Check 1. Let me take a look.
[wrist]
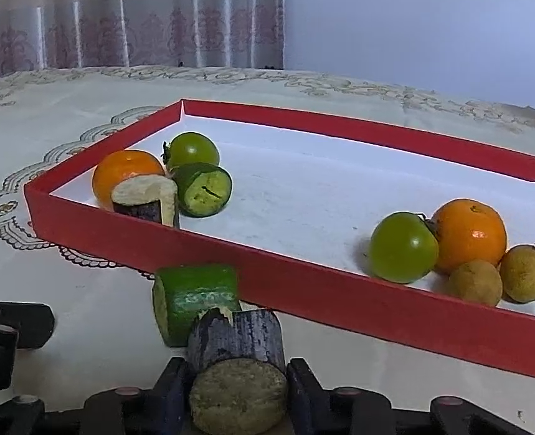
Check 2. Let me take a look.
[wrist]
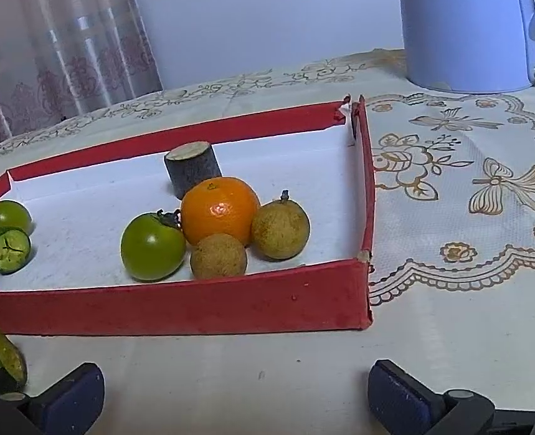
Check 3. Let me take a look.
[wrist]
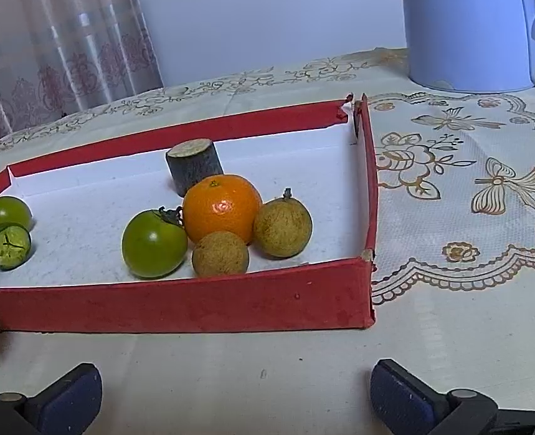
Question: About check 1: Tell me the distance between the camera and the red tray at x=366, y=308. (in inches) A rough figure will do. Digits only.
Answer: 7

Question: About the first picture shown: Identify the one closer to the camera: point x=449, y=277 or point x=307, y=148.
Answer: point x=449, y=277

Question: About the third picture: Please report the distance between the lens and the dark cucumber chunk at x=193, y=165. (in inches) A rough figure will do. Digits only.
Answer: 11

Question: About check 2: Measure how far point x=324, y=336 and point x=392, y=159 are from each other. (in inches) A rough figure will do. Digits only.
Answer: 7

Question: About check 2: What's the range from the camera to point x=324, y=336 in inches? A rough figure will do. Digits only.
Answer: 7

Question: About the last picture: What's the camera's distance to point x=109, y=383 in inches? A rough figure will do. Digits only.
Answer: 7

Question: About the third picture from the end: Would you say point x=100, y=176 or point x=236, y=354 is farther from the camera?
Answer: point x=100, y=176

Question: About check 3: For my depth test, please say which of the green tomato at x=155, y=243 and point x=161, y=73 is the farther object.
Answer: point x=161, y=73

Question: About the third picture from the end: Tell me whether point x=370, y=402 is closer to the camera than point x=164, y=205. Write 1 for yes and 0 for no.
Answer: 1

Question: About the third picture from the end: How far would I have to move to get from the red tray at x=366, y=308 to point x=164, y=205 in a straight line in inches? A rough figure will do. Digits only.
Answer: 4

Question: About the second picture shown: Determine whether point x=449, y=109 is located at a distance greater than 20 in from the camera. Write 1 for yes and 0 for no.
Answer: 0

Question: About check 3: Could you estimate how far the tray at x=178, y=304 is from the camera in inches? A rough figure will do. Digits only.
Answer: 7

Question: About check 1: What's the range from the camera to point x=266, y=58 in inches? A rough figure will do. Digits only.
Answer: 52

